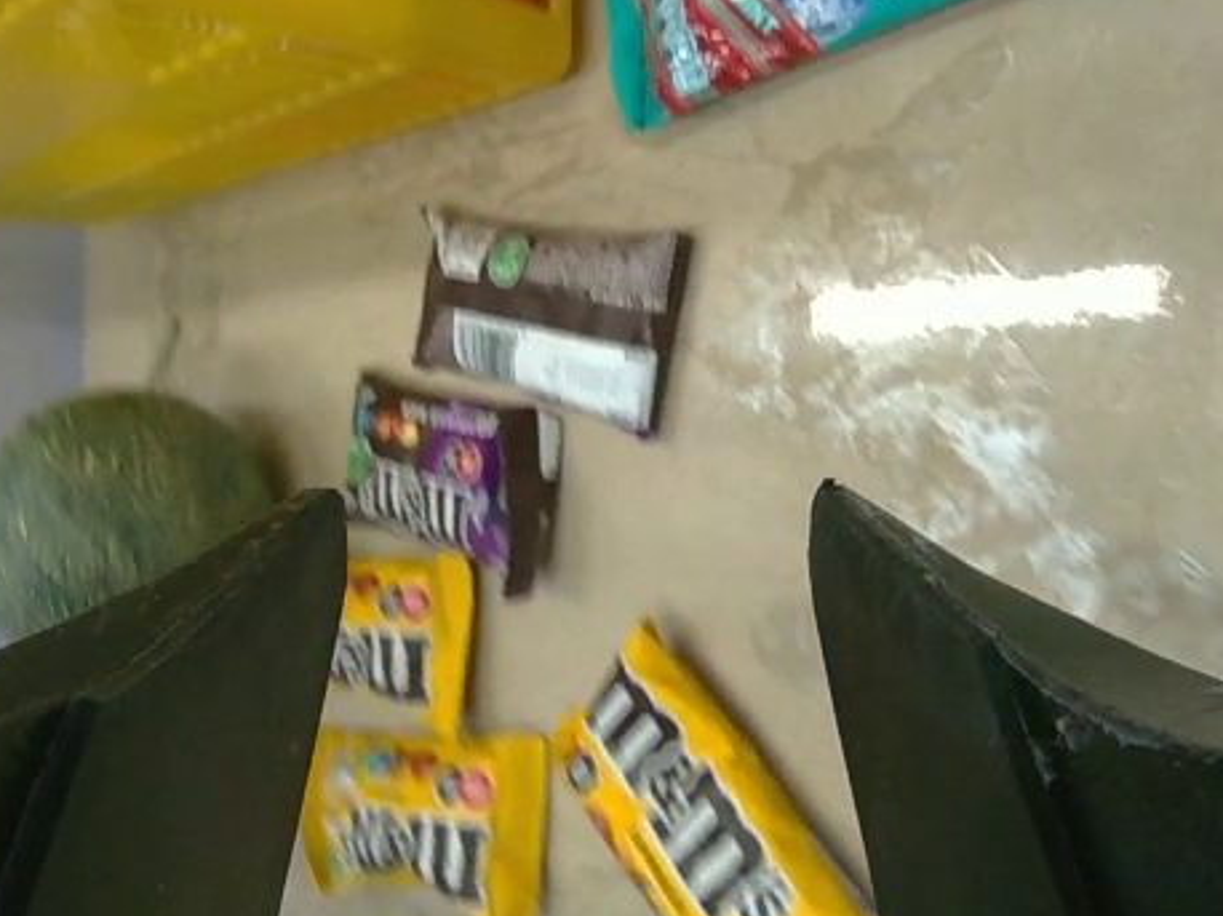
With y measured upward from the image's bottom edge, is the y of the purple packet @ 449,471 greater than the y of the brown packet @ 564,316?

no

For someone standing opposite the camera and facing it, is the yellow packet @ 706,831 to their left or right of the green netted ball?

left

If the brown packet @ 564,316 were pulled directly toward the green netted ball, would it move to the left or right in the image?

left

